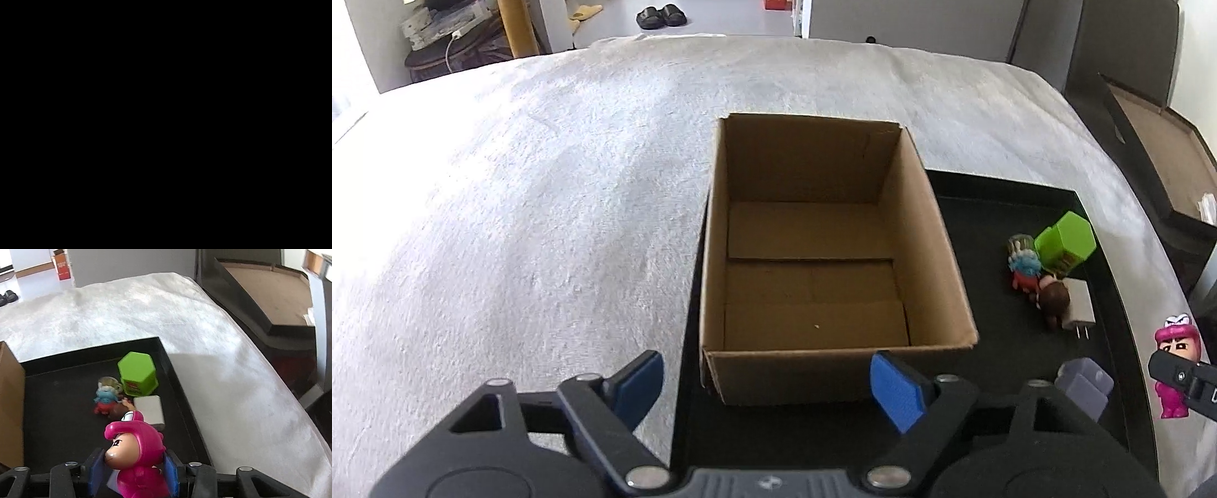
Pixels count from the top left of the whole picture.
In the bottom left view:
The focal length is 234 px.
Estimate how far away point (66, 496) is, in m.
0.07
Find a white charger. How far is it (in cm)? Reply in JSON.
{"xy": [150, 408], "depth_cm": 30.9}
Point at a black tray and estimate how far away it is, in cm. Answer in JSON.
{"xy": [65, 429], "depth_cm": 31.5}
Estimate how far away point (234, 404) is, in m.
0.32
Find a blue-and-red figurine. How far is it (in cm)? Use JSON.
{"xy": [104, 399], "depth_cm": 32.2}
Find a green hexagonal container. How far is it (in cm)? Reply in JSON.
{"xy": [137, 374], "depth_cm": 30.9}
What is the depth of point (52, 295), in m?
0.65
